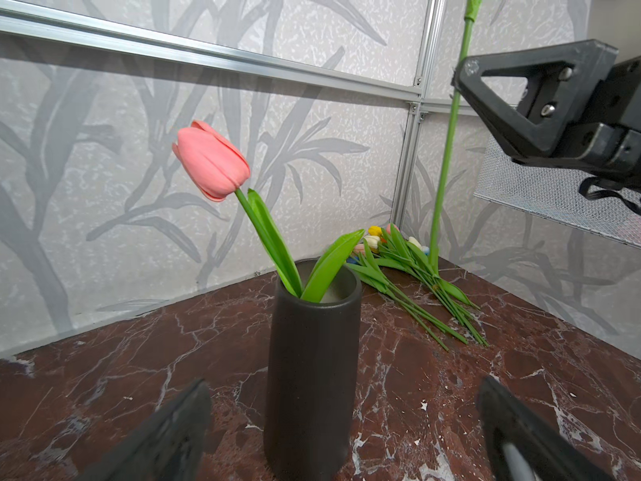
**Estimate the distance from the camera to the spot at pixel <198, 174>.**
~0.180m

**Ranking the spot at pixel <625, 139> and the spot at pixel <29, 78> by distance from the camera, which comes out farther?**
the spot at pixel <29, 78>

**Between the spot at pixel <144, 195> and the spot at pixel <625, 139>, how far is it?**
~0.573m

**Which one is more in the foreground, the spot at pixel <329, 183> or the spot at pixel <130, 313>?**
the spot at pixel <130, 313>

**Does the spot at pixel <531, 259> sit beyond the 1m mark from the camera?**
no

